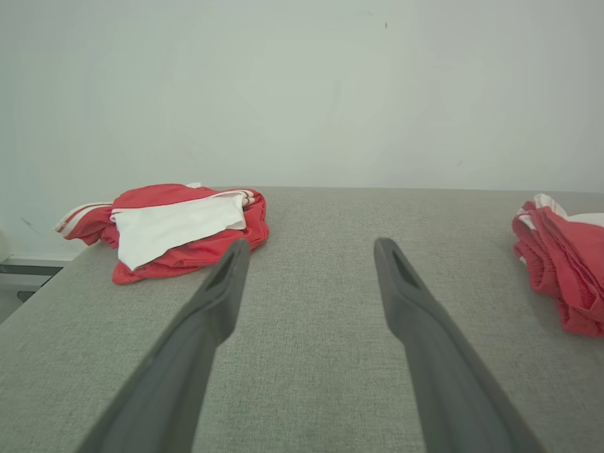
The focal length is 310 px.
From the camera's point of view, is the spot at pixel (33, 17) or the crumpled garment seen at (181, 227) farther away?
(A) the crumpled garment seen at (181, 227)
(B) the spot at pixel (33, 17)
=> (B)
How far off is the spot at pixel (310, 197) from whoever took this picture?
(A) 0.453m
(B) 0.249m
(C) 0.136m
(D) 0.826m
=> (A)
What's the depth to the spot at pixel (237, 210)?
(A) 0.159m
(B) 0.079m
(C) 0.323m
=> (C)
What's the camera depth reading for the spot at pixel (330, 41)?
(A) 0.329m
(B) 0.557m
(C) 0.943m
=> (B)
At what distance from the camera does the spot at pixel (136, 47) appear?
(A) 0.197m
(B) 0.586m
(C) 0.340m
(D) 1.012m
=> (B)
